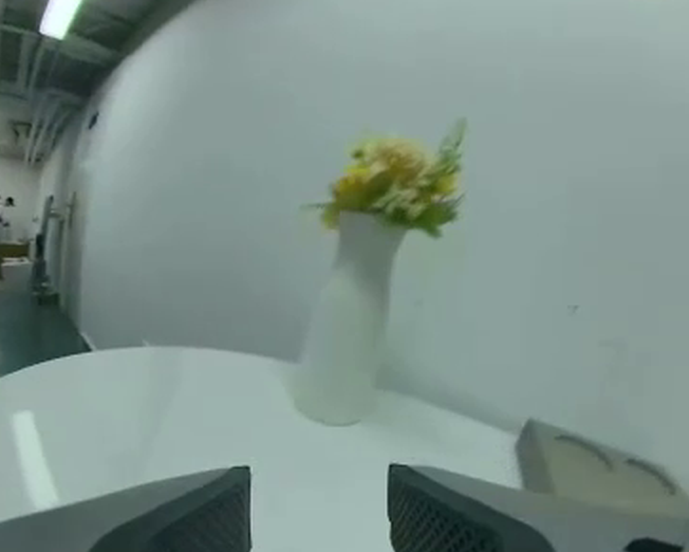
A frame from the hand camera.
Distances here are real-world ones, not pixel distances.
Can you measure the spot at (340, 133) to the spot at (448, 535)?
26.5 inches.
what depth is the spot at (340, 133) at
24.0 inches.
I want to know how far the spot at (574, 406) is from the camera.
13.7 inches.
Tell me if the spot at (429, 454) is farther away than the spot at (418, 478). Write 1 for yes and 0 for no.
1
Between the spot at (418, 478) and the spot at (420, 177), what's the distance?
10.0 inches.
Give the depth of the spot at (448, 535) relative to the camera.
2.0 inches.
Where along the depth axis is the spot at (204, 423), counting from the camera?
9.5 inches.
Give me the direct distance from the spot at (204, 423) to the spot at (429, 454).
10.0 inches.
